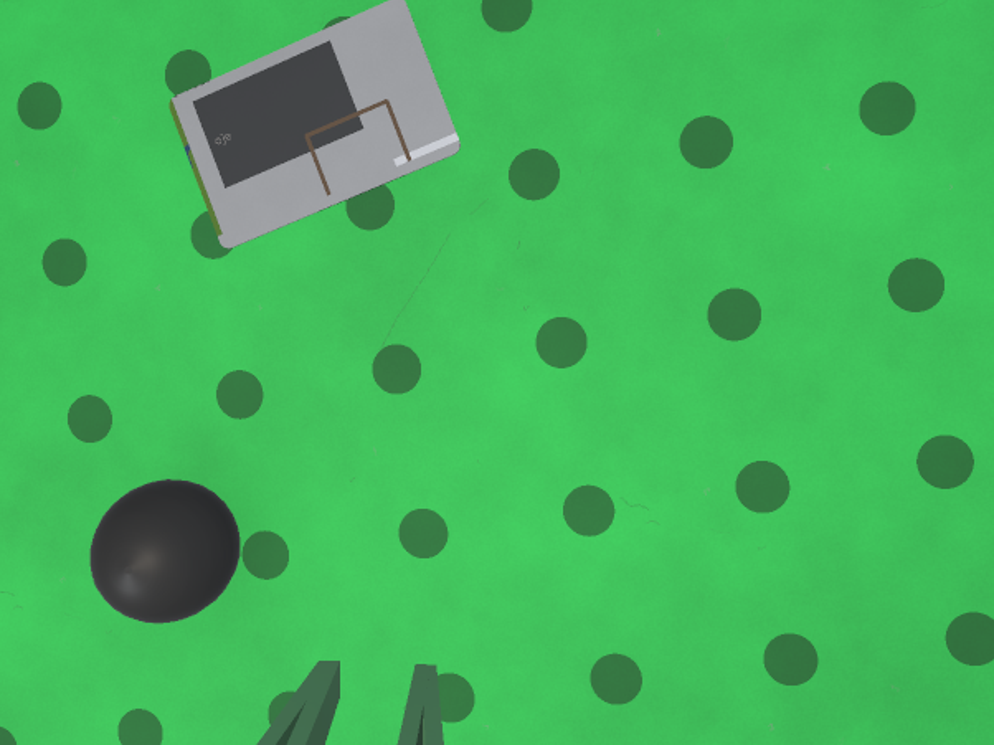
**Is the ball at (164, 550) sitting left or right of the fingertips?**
left

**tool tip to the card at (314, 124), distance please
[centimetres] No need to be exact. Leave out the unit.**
19

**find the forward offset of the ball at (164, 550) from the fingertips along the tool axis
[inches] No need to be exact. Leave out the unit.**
4

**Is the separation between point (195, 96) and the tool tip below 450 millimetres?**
yes

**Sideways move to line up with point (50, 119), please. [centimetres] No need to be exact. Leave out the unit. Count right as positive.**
-14

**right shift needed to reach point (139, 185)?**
no

